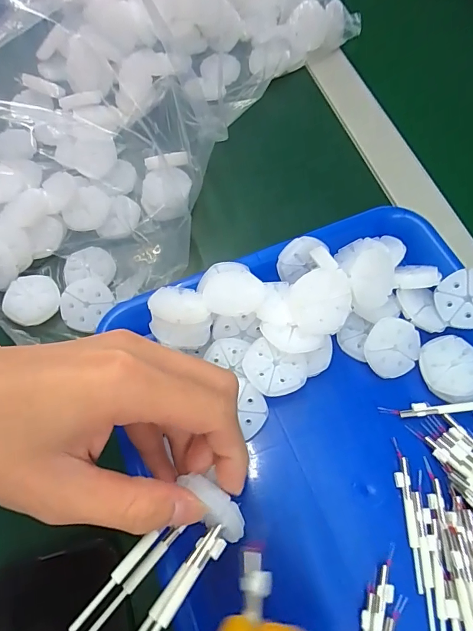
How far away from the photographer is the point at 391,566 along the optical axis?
0.232m

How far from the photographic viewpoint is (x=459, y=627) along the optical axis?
0.724 ft

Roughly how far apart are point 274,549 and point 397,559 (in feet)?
0.220

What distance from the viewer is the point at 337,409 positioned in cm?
27.2

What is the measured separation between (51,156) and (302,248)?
0.802 ft

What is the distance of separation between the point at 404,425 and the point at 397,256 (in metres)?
0.112

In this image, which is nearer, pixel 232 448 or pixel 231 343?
pixel 232 448

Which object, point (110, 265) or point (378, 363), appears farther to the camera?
point (110, 265)

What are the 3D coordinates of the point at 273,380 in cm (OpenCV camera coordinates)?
(2.2, 3.9, 25.3)

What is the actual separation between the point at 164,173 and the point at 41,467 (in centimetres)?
24.9

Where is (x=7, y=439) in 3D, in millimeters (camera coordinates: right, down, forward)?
(-89, 48, 160)

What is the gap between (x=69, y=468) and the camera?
0.166 metres

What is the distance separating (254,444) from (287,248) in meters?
0.132

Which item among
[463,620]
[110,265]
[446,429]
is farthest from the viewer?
[110,265]

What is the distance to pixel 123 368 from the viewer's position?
16.3cm

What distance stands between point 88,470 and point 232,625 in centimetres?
8.5

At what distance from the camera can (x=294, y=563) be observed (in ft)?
0.777

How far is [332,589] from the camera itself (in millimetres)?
229

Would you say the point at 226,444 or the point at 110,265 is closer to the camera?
the point at 226,444

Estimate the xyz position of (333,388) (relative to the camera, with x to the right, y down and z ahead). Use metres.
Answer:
(0.064, 0.048, 0.277)

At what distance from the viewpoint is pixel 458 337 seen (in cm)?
27.6

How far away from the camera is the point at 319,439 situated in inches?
10.49

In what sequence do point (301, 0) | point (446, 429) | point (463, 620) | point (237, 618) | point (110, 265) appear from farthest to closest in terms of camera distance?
1. point (301, 0)
2. point (110, 265)
3. point (446, 429)
4. point (463, 620)
5. point (237, 618)
